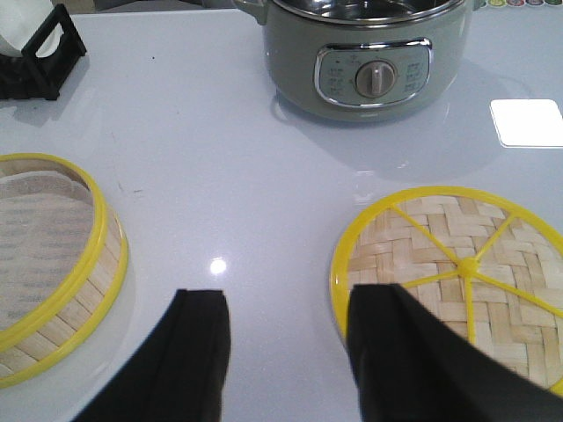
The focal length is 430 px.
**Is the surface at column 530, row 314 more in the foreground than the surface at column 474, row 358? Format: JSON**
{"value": false}

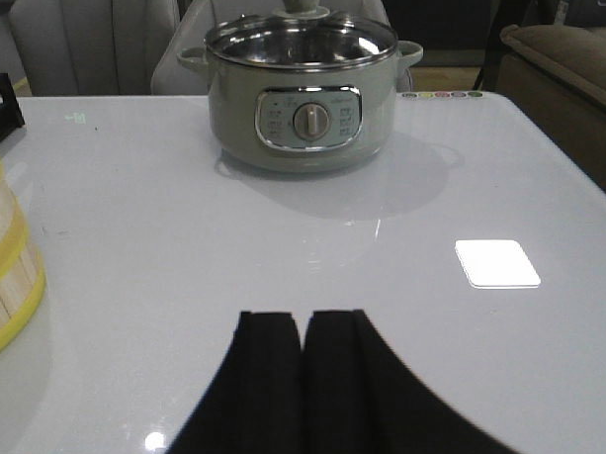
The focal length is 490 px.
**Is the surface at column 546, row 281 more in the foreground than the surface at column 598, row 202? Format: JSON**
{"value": true}

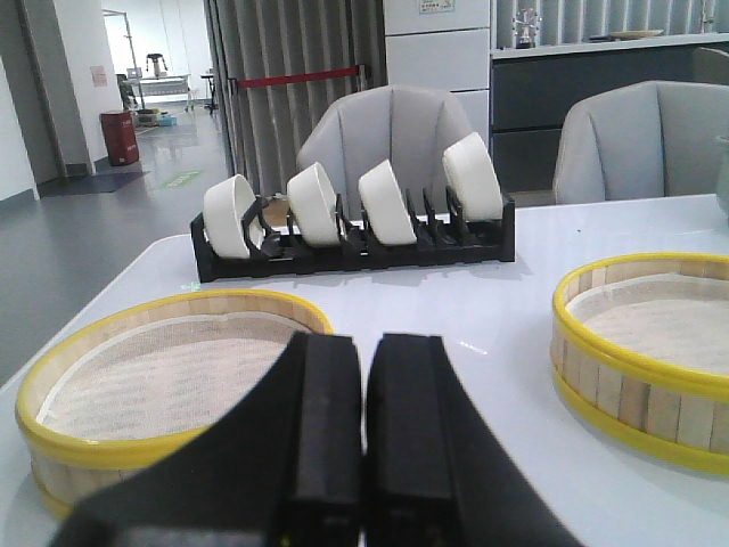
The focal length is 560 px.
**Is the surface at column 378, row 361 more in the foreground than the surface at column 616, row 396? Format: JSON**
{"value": true}

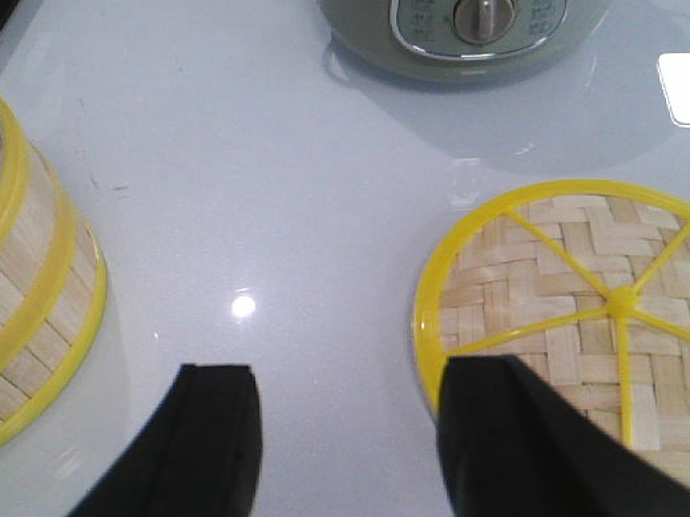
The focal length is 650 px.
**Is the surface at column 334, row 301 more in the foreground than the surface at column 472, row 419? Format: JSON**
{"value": false}

